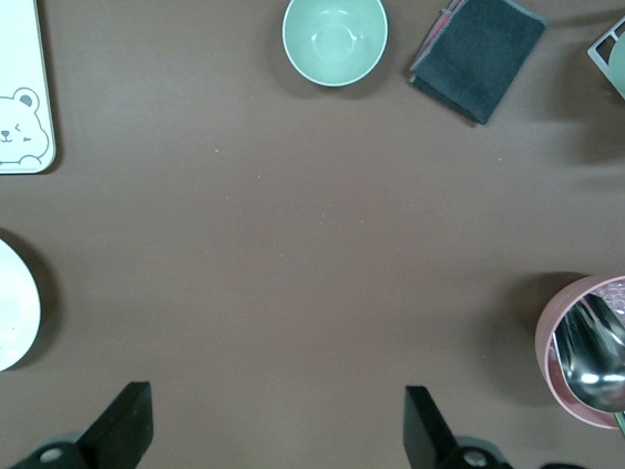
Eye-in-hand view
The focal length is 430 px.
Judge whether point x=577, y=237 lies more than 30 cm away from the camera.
Yes
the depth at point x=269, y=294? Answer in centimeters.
The camera is 60.4 cm from point x=269, y=294.
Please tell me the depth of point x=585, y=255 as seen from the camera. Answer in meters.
Approximately 0.581 m.
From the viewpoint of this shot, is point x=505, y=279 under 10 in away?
No
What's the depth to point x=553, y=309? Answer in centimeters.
It's roughly 53.4 cm from the lens.
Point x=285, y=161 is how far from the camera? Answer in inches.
Approximately 22.5 in.
